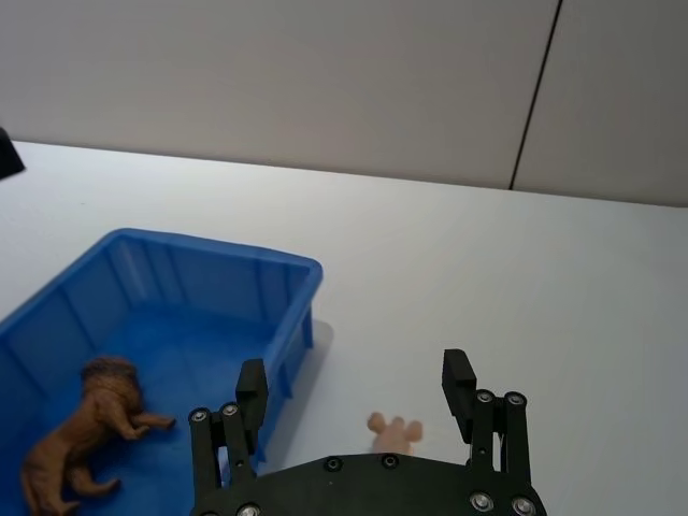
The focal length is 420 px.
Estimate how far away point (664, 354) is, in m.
0.343
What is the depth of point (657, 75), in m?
0.429
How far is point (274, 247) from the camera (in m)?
0.448
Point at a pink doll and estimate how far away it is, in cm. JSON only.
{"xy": [395, 429], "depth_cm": 29.2}
